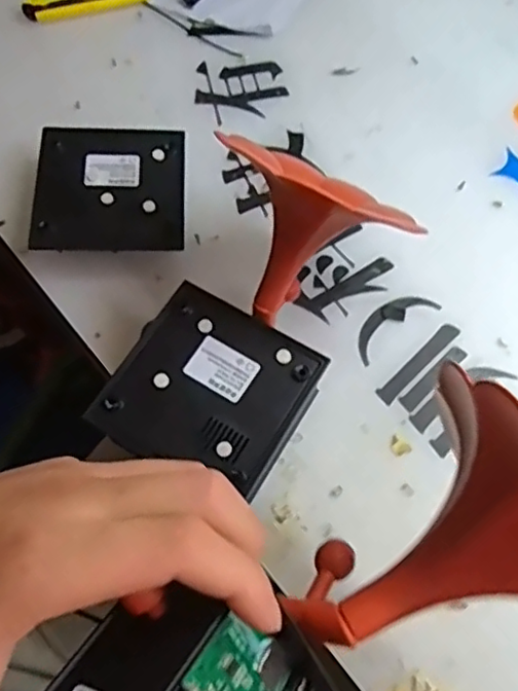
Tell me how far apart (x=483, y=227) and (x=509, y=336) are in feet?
0.303

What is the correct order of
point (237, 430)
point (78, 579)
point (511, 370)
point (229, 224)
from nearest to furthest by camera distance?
point (78, 579), point (237, 430), point (511, 370), point (229, 224)

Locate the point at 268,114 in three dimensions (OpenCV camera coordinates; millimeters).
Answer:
(8, -196, 551)

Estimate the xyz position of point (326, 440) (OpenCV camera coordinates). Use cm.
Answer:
(4.5, 6.3, 43.2)

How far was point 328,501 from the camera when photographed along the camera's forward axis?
0.417m

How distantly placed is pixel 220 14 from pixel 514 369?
416mm

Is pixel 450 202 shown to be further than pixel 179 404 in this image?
Yes

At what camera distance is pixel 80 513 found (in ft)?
0.681

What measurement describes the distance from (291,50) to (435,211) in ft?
0.668

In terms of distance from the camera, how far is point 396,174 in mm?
521

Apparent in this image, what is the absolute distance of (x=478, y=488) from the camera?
24.5cm

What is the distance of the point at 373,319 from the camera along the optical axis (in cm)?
46.9

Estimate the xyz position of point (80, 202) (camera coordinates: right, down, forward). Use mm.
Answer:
(-130, -105, 477)

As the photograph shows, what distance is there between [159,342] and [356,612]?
210 millimetres

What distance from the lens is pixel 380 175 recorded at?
52.3 cm

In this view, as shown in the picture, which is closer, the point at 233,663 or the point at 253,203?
the point at 233,663

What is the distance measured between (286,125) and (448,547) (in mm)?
401

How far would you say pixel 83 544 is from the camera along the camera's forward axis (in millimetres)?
198

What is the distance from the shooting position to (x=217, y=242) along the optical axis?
0.499 m

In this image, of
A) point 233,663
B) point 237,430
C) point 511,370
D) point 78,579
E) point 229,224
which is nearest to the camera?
point 78,579

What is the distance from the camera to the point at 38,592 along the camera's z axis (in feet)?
0.636

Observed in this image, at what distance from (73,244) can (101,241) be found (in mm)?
20

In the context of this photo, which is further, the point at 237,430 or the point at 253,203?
the point at 253,203
